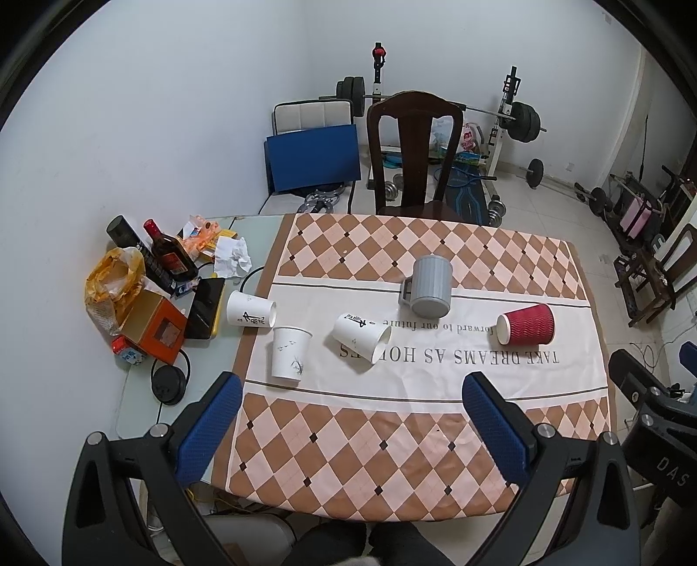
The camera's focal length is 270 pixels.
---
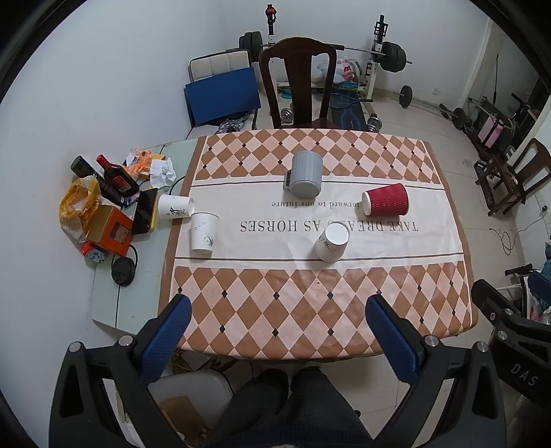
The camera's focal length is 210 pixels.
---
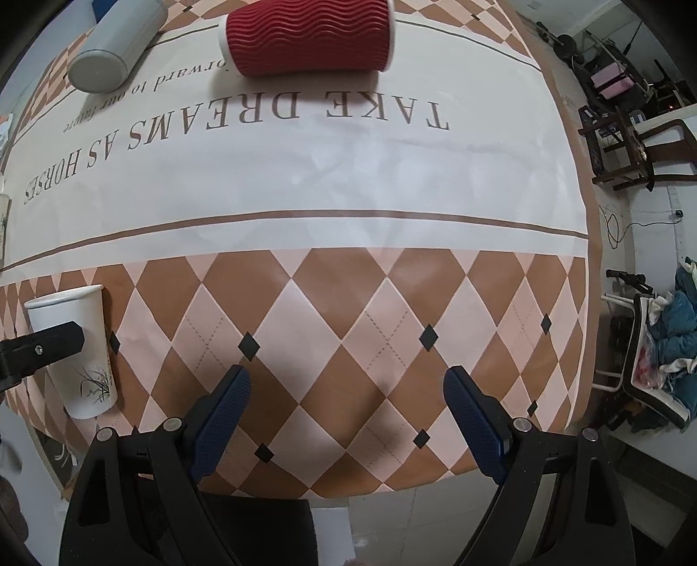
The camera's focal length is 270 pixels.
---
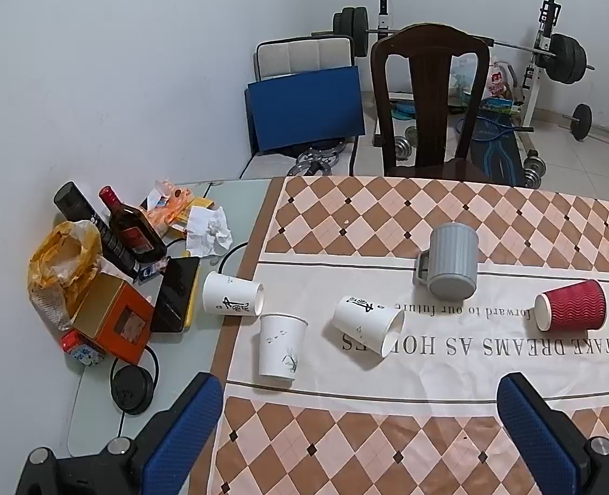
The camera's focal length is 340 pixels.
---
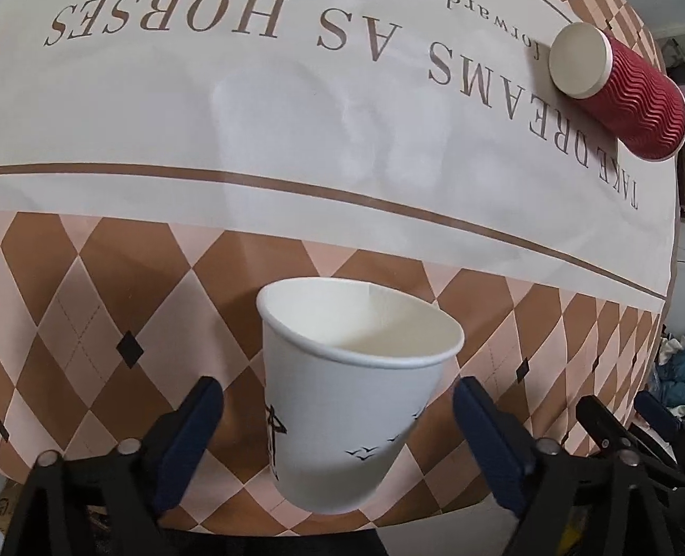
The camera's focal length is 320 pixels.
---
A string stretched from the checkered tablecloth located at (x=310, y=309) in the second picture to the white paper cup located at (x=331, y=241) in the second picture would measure 15.8 centimetres.
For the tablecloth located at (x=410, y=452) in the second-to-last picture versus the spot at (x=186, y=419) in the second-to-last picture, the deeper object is the tablecloth located at (x=410, y=452) in the second-to-last picture.
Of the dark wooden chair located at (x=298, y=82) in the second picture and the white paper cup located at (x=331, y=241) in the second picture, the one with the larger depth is the dark wooden chair.
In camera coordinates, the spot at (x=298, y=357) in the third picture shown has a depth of 16.7 centimetres.
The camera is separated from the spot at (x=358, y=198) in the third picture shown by 16.6 centimetres.
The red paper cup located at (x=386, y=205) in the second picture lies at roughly 46.3 centimetres from the camera.
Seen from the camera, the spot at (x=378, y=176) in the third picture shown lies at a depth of 16.6 centimetres.
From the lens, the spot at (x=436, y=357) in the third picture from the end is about 17.8 centimetres away.
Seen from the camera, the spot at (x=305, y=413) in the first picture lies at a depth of 43.5 centimetres.
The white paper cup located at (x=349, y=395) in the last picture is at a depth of 8.6 centimetres.
